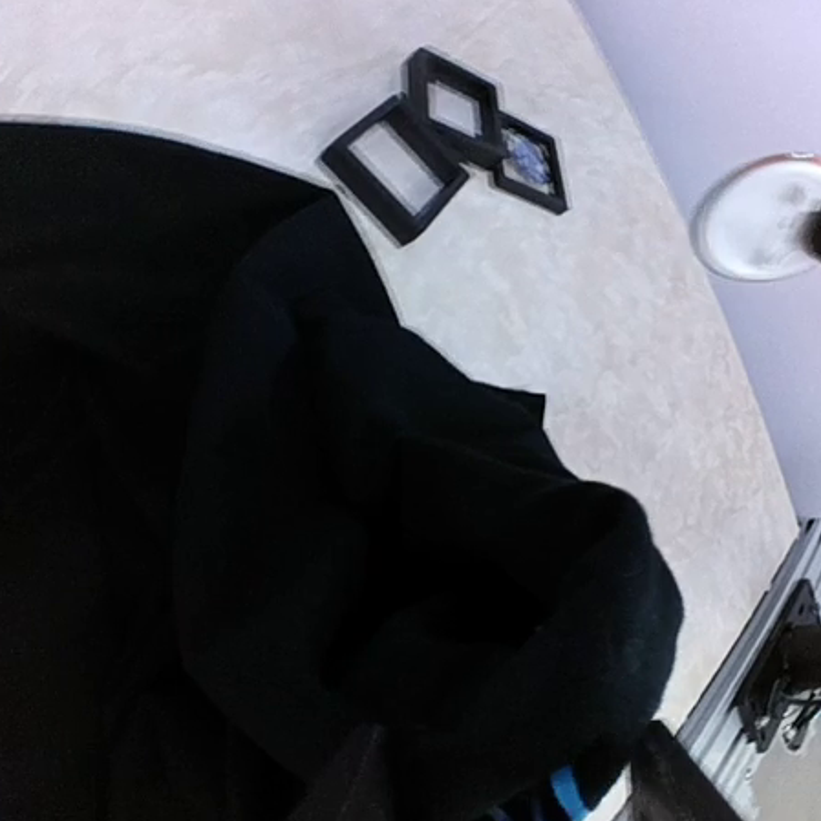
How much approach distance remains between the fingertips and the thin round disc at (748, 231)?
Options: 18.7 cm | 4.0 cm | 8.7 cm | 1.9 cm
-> 8.7 cm
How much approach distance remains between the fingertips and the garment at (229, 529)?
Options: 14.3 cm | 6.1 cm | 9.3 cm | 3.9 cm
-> 9.3 cm
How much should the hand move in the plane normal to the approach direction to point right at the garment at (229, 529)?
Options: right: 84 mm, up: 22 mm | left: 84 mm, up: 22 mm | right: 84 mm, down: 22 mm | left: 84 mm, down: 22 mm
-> left: 84 mm, down: 22 mm
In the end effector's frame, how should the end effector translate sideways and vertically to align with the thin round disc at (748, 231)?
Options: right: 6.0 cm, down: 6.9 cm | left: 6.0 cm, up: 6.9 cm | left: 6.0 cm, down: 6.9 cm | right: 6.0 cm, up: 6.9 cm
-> right: 6.0 cm, up: 6.9 cm
